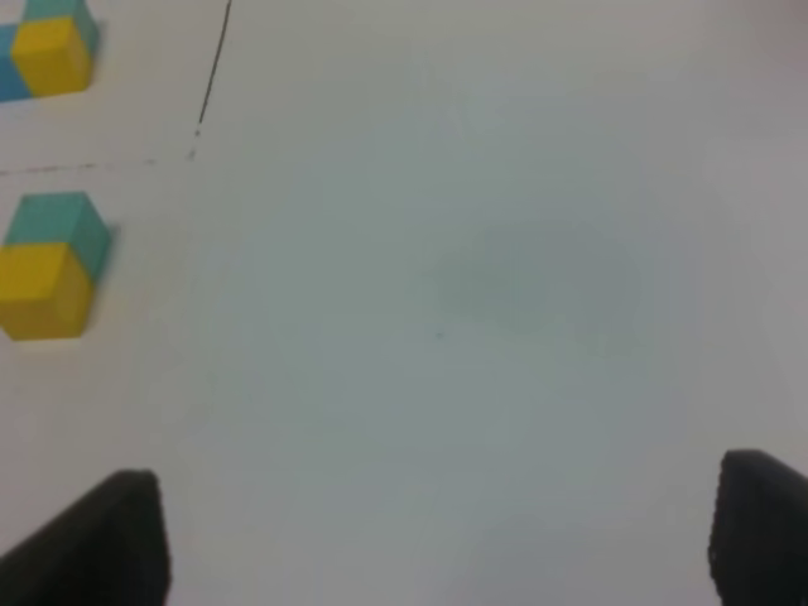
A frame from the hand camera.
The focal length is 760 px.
pixel of the teal cube: (x=54, y=217)
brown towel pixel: Not visible
